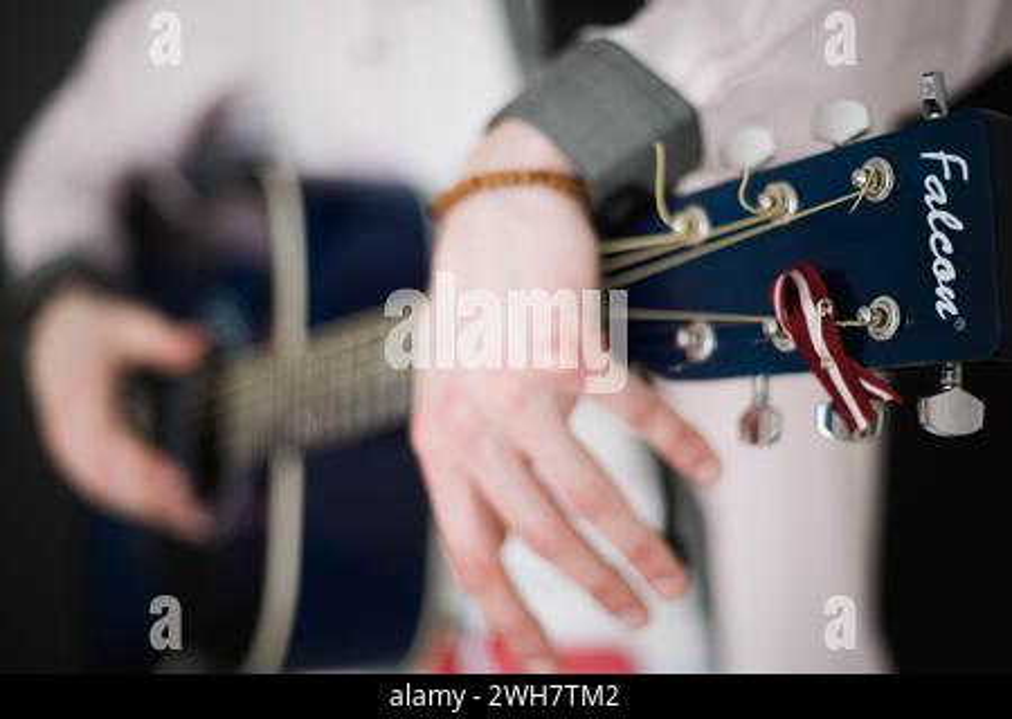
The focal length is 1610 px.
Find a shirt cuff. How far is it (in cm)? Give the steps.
Pixel: (610, 122)
Edge pixels: (545, 68), (678, 178)
Apparent size = sqrt((678 - 545)^2 + (178 - 68)^2) = 173 px
Real size: about 7.4 cm
Distance from the camera = focal length * real size / apparent size = 1610 * 7.4 / 173 = 68.9 cm
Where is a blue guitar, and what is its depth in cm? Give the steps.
Pixel: (279, 439)
Edge pixels: (261, 668), (297, 183)
Apparent size = sqrt((297 - 261)^2 + (668 - 183)^2) = 486 px
Real size: about 25.6 cm
Distance from the camera = focal length * real size / apparent size = 1610 * 25.6 / 486 = 84.8 cm
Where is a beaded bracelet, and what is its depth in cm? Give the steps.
Pixel: (509, 180)
Edge pixels: (432, 201), (583, 180)
Apparent size = sqrt((583 - 432)^2 + (201 - 180)^2) = 152 px
Real size: about 6.6 cm
Distance from the camera = focal length * real size / apparent size = 1610 * 6.6 / 152 = 69.9 cm
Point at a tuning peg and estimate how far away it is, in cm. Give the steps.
Pixel: (952, 407)
Edge pixels: (947, 437), (954, 362)
Apparent size = sqrt((954 - 947)^2 + (437 - 362)^2) = 75 px
Real size: about 2.8 cm
Distance from the camera = focal length * real size / apparent size = 1610 * 2.8 / 75 = 60.1 cm
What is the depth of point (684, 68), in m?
0.712
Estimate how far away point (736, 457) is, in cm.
77.2
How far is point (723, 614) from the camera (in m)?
0.791
